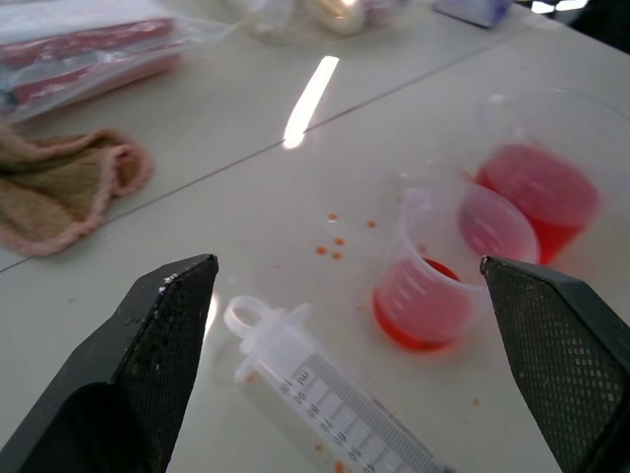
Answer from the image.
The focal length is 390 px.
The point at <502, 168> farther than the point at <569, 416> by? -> About 22.0 cm
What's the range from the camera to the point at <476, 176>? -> About 30.4 cm
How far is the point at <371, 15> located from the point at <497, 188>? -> About 36.1 cm
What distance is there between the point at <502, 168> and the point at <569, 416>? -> About 25.3 cm
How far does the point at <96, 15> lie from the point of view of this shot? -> About 37.1 cm
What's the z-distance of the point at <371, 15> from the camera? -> About 52.2 cm
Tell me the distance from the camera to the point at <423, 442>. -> About 22.4 cm
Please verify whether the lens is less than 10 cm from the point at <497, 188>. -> No
